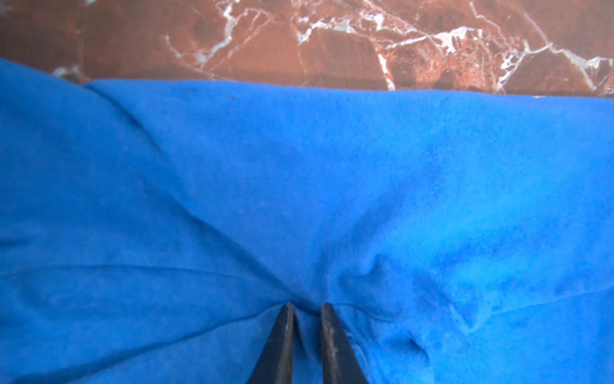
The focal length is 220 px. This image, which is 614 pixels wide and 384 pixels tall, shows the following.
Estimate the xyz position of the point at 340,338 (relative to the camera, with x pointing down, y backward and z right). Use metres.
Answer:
(0.045, -0.073, 0.011)

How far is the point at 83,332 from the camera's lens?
0.082 metres

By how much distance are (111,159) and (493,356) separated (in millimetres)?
191

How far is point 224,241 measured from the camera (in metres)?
0.088

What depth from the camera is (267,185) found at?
88 millimetres

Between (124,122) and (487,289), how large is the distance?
0.560ft

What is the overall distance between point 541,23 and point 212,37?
179 millimetres

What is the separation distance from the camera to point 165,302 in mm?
87

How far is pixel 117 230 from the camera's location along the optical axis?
0.272 ft

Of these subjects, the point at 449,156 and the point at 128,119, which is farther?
the point at 449,156

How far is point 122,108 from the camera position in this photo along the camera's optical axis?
78mm

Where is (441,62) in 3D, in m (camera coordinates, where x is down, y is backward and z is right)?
(-0.063, -0.115, 0.070)

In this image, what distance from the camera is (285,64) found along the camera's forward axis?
4.06 inches

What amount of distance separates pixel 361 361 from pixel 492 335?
7.2cm

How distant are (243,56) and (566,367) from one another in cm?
22.2

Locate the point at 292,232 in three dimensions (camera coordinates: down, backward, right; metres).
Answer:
(0.016, -0.091, -0.006)

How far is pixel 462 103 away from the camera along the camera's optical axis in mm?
101

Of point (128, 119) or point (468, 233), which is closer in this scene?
point (128, 119)

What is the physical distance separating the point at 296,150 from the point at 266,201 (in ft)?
0.075

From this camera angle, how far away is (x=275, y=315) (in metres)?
0.091

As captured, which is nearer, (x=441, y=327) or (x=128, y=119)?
(x=128, y=119)
